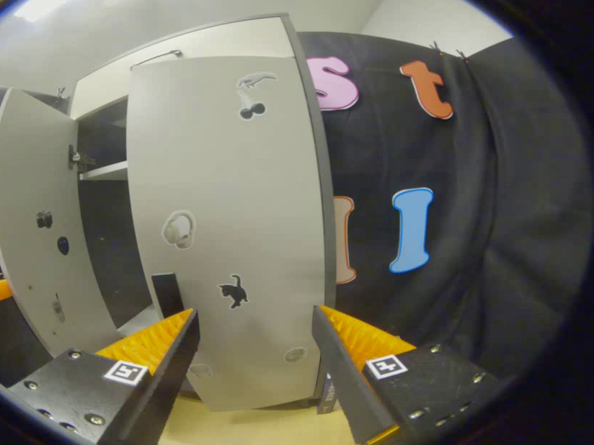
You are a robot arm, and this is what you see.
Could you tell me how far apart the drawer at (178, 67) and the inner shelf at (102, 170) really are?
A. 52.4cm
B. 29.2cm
B

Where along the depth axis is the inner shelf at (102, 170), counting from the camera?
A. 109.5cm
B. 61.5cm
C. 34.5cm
C

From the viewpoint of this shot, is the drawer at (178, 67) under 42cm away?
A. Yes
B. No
A

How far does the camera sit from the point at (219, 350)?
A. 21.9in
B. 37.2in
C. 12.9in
C

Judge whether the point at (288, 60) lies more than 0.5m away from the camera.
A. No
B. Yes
A

